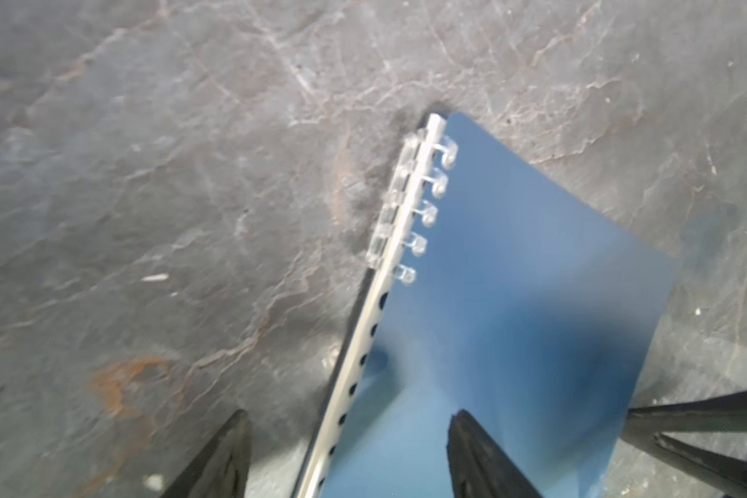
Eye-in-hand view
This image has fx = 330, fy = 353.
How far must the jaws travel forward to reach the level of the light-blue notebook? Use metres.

0.039

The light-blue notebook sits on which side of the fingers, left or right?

right

